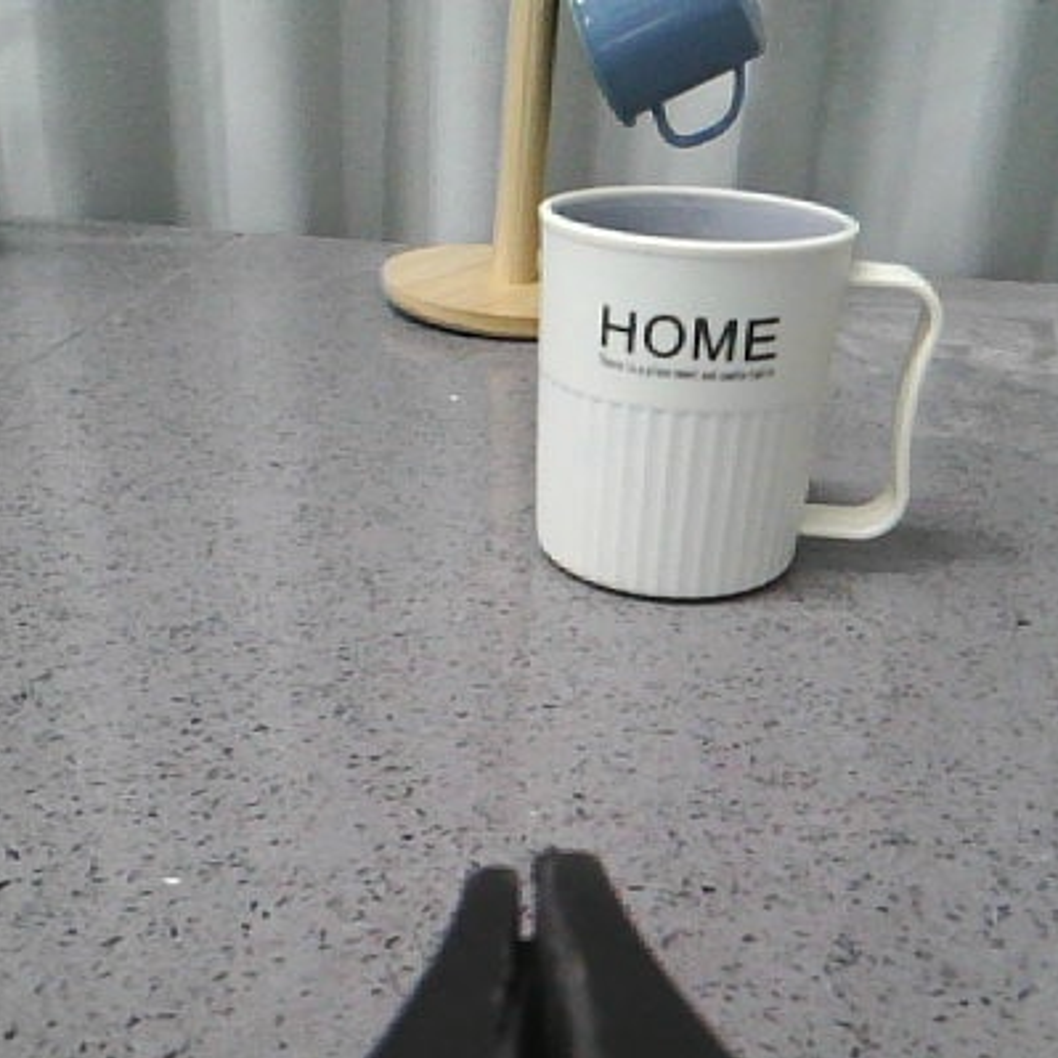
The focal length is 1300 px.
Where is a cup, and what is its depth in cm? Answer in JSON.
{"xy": [690, 393], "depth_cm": 32.8}
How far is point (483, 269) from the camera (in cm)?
64.1
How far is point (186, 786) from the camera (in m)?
0.269
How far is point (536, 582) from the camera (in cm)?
36.4
